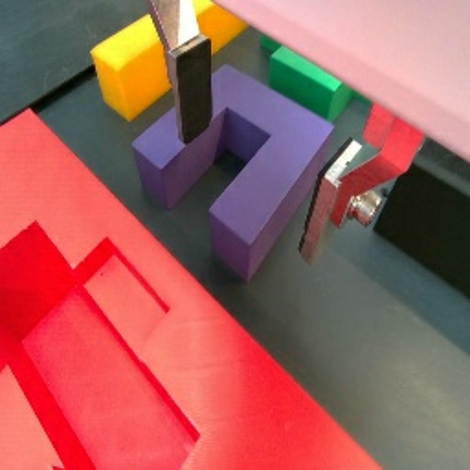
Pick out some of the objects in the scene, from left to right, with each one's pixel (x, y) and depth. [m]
1. red puzzle board: [112, 355]; 0.147 m
2. yellow block: [129, 65]; 0.228 m
3. green block: [270, 44]; 0.302 m
4. purple block: [281, 144]; 0.191 m
5. green block: [324, 94]; 0.227 m
6. black block: [426, 213]; 0.164 m

